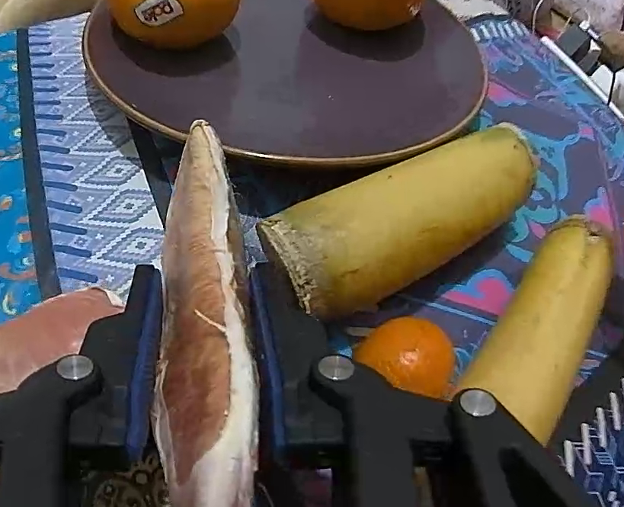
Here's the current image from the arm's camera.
How far from the camera would you say point (38, 33) is? 19.8 centimetres
How far from the camera would you say point (216, 447) is? 8.1 centimetres
How far from the camera would you say point (104, 274) is? 14.0 centimetres
How far from the camera would you say point (5, 106) is? 16.8 centimetres
How far from the camera would you say point (128, 226) is? 15.0 centimetres
How far from the camera would you say point (387, 218) is? 13.1 centimetres
